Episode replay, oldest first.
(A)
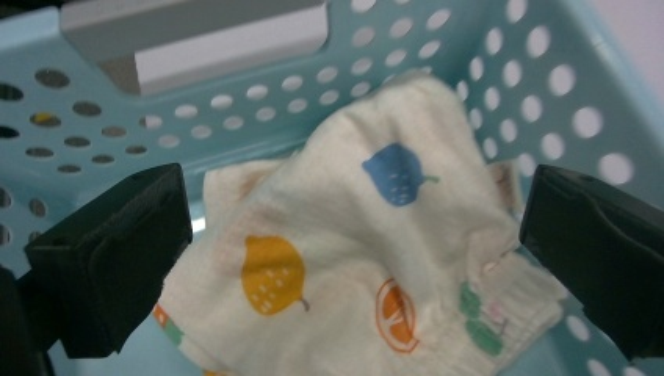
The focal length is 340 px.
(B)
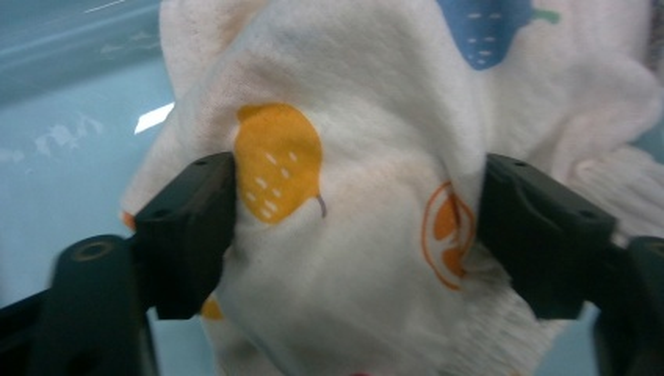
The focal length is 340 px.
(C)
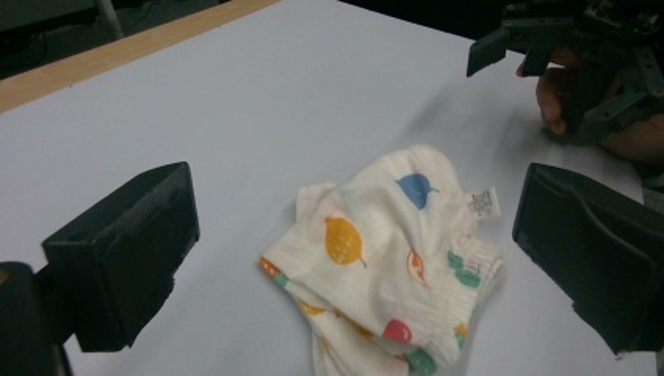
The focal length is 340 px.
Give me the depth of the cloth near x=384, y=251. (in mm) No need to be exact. It's 204mm away.
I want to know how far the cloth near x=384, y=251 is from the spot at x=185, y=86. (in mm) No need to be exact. 281mm
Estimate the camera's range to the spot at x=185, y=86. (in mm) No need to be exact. Close to 357mm.
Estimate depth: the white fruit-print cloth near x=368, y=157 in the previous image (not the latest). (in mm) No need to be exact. Somewhere near 98mm.
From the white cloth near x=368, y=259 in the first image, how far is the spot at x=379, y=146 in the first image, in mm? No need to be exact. 47mm
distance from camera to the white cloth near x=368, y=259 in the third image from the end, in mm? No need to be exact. 143mm from the camera.
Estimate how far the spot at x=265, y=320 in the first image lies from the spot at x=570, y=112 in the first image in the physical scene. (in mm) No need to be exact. It comes to 132mm.
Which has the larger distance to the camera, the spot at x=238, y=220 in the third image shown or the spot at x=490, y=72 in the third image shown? The spot at x=490, y=72 in the third image shown lies farther out.
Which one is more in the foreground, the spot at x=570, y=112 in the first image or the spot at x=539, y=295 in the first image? That's the spot at x=570, y=112 in the first image.
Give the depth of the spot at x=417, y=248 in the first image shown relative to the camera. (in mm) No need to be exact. About 140mm from the camera.
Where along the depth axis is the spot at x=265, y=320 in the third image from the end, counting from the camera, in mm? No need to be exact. Its depth is about 140mm.
